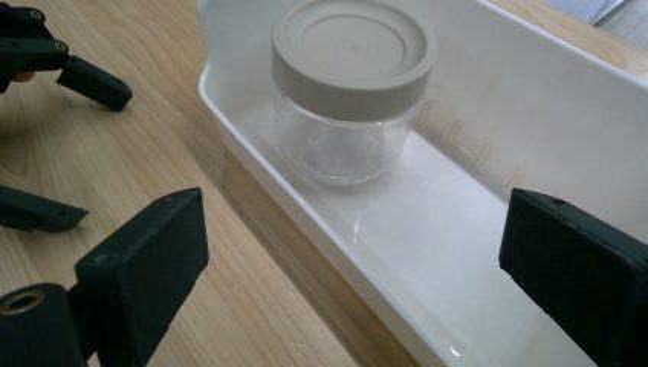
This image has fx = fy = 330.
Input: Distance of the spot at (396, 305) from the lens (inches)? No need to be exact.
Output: Around 5 inches.
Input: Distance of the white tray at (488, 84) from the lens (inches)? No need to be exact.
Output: Around 8 inches.
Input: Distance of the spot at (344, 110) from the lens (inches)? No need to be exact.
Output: Around 6 inches.
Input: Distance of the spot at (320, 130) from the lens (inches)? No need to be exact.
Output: Around 6 inches.
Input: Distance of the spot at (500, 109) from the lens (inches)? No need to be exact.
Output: Around 8 inches.
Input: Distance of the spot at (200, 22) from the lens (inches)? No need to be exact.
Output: Around 7 inches.
